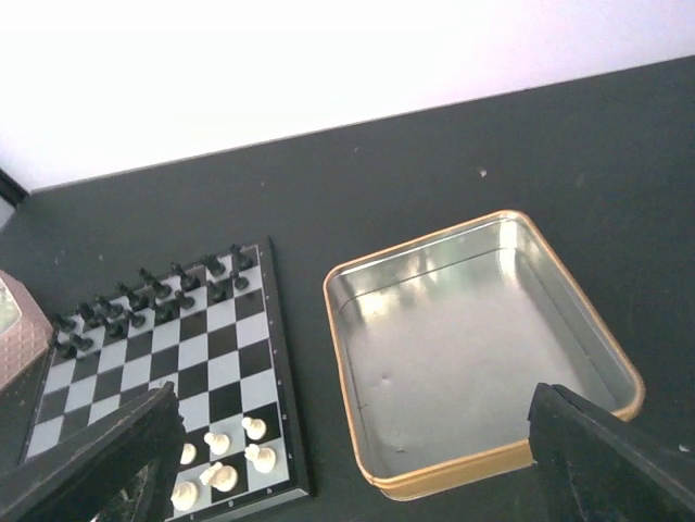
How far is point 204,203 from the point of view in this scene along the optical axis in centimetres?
59.2

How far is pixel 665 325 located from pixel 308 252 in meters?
0.328

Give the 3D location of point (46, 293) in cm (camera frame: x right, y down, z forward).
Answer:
(-40.5, 4.2, 57.3)

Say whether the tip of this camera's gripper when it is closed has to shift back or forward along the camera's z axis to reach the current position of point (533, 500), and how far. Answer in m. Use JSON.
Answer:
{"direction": "forward", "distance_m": 0.181}

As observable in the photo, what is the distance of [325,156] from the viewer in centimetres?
57.9

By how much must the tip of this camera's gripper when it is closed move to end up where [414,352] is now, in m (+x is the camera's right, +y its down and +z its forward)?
(0.058, 0.044, 0.267)

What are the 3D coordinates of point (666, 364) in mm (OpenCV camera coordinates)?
(233, 74, 303)

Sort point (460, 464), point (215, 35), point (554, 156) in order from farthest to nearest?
point (215, 35) → point (554, 156) → point (460, 464)

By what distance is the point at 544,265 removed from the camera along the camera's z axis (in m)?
0.337

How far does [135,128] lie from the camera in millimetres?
678

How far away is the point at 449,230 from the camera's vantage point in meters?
0.365

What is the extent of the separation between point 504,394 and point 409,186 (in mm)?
260

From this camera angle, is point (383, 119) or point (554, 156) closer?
point (554, 156)

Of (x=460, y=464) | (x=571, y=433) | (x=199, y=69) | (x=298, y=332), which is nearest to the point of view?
(x=571, y=433)

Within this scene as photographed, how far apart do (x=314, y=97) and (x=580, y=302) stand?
459 millimetres

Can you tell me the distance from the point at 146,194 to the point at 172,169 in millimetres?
60

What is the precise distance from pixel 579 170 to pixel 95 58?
0.640 metres

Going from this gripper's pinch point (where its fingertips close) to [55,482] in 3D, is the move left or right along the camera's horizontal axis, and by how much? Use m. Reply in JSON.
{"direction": "left", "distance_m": 0.041}

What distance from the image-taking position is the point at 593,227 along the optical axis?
390mm

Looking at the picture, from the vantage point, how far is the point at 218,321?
43.0 cm

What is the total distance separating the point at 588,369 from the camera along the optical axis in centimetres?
31.2

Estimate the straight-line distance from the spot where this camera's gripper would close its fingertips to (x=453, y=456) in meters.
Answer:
0.248

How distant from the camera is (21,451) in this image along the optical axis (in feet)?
1.323

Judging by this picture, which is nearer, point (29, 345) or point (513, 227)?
point (513, 227)

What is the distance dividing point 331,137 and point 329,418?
0.396 metres

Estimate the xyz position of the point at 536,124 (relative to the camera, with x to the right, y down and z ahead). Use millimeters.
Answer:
(229, -163, 499)

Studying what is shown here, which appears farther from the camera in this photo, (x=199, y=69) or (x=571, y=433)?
(x=199, y=69)
